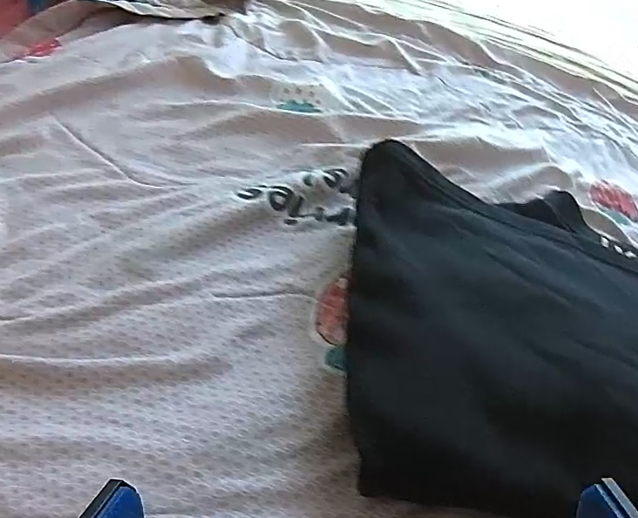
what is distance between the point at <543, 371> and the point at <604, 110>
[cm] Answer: 57.1
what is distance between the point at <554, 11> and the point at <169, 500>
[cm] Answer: 169.2
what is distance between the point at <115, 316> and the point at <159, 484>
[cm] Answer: 8.7
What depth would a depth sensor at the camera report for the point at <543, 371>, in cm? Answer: 20.9
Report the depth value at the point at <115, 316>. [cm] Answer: 22.6
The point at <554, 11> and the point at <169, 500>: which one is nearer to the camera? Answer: point at <169, 500>
